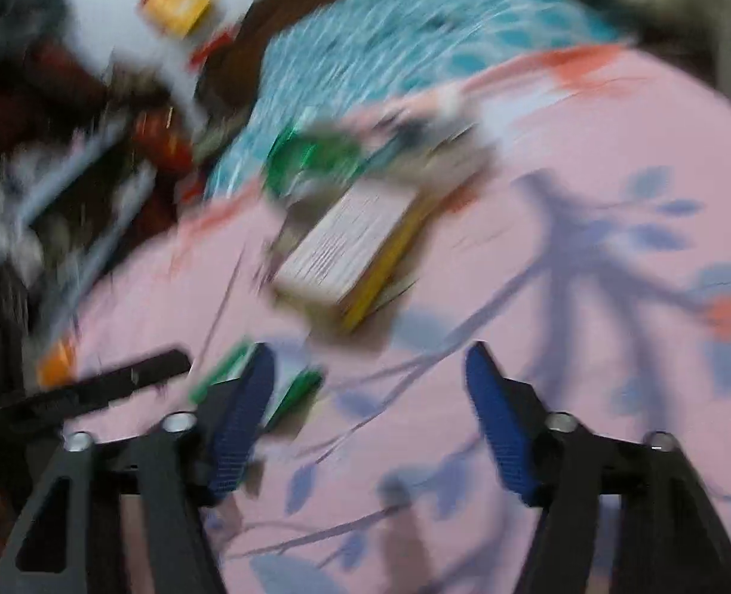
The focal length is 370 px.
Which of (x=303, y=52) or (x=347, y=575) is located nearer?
(x=347, y=575)

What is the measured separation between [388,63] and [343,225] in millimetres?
730

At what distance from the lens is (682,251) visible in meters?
0.139

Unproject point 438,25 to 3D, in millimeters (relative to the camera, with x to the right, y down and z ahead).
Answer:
(215, -788, 850)

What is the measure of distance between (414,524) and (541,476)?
9.5cm

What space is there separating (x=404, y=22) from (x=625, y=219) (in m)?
1.252

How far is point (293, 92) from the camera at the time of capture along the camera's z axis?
970 mm

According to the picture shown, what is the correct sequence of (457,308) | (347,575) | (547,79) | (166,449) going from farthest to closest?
1. (547,79)
2. (457,308)
3. (347,575)
4. (166,449)

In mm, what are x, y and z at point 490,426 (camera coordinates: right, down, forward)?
(33, 35, 90)

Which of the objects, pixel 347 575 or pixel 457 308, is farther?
pixel 457 308

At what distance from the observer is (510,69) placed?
14.84 inches

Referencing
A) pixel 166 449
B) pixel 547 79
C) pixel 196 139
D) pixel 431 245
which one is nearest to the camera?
pixel 166 449

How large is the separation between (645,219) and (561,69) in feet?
0.981

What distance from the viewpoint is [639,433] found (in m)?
0.109

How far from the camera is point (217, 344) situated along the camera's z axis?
29.6 centimetres

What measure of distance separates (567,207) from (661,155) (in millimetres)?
92

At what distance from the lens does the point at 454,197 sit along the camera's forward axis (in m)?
0.270

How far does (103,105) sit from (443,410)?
7.169ft

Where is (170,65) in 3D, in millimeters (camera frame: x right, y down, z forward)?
(-1241, -1416, 1736)

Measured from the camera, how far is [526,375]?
15.4 cm

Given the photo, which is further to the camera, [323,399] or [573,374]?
[323,399]

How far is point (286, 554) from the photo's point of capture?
14.9cm

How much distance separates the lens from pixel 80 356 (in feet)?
1.639
